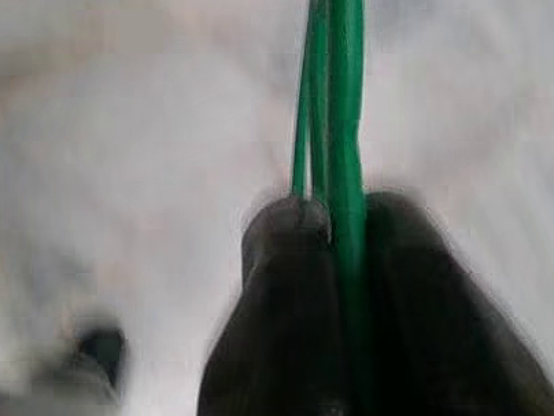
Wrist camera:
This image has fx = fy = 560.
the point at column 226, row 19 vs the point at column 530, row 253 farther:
the point at column 530, row 253
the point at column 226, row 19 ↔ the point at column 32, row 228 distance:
33.0 cm
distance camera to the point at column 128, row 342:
62.0 cm
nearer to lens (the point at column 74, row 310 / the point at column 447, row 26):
the point at column 74, row 310
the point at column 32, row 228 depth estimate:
60.0 cm
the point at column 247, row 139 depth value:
65.5 cm
